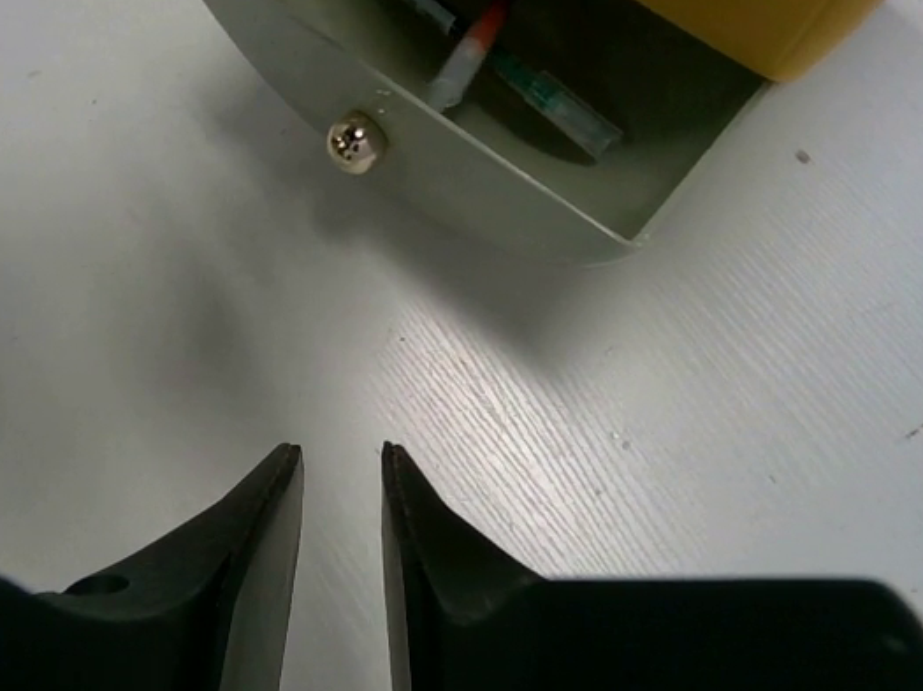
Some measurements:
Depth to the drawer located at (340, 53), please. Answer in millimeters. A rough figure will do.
Around 231 mm.
